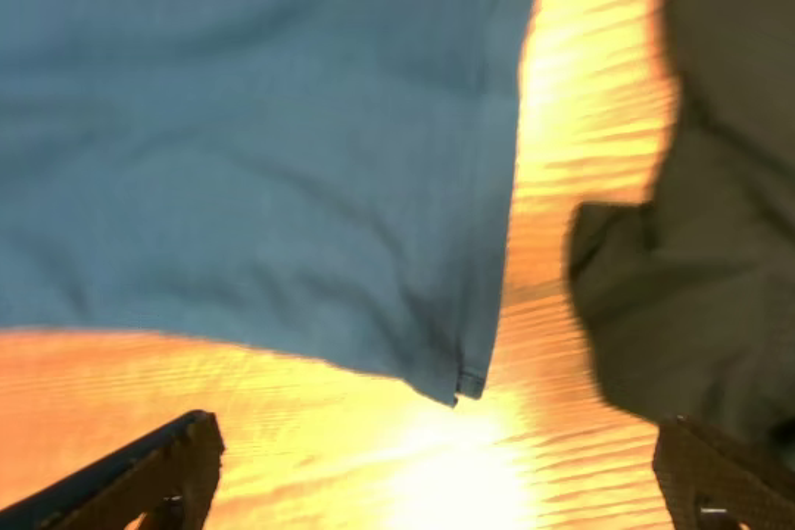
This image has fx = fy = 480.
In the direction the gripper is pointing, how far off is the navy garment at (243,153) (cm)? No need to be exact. 20 cm from the fingertips.
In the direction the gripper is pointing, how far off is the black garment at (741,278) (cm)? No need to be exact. 14 cm from the fingertips.
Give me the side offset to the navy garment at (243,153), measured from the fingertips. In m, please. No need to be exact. Just about 0.11 m to the left.
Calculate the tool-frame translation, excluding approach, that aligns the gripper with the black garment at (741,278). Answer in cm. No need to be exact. Shift 15 cm to the right and 3 cm down.
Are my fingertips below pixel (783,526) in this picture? No.
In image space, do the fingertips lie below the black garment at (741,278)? Yes.
